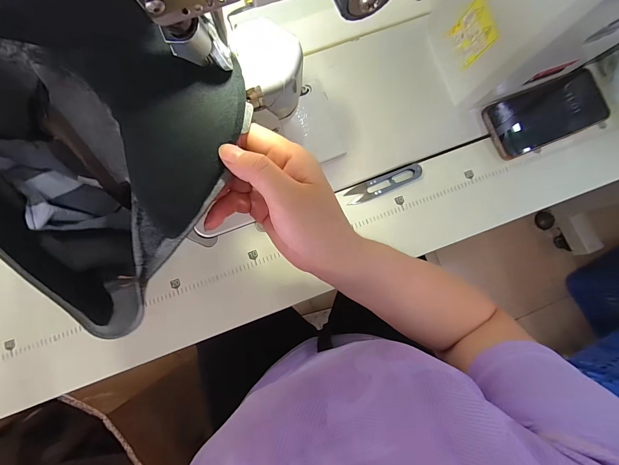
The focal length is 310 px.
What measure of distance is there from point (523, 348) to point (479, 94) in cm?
28.3

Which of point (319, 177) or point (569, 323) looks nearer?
point (319, 177)

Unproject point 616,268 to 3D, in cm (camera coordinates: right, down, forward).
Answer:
(105.8, 12.4, 106.1)

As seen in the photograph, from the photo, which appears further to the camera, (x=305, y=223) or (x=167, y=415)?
(x=167, y=415)

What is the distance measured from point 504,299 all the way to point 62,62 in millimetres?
1339

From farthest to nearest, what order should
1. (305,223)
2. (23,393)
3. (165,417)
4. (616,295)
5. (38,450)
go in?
(616,295), (38,450), (165,417), (23,393), (305,223)

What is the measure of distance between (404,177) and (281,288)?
0.211 metres

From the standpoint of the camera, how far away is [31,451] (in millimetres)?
770

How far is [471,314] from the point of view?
11.76 inches

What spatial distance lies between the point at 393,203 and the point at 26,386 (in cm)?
47.9

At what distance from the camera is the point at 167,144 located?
19.7 centimetres

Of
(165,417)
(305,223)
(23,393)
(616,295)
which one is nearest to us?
(305,223)

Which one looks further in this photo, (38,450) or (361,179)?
(38,450)

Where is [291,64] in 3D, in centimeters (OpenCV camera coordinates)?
(-1.3, -12.0, 21.9)

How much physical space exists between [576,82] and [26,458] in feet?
4.487

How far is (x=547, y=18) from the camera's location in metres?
0.258

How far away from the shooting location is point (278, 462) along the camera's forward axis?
19.9cm

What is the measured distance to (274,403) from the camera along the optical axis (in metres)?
0.238

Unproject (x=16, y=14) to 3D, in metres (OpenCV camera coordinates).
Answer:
(-0.164, -0.122, 0.172)

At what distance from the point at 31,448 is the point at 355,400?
1.003 meters

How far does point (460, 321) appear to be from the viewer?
0.970ft

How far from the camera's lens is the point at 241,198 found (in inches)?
9.37

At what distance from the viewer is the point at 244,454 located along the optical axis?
20.5 cm
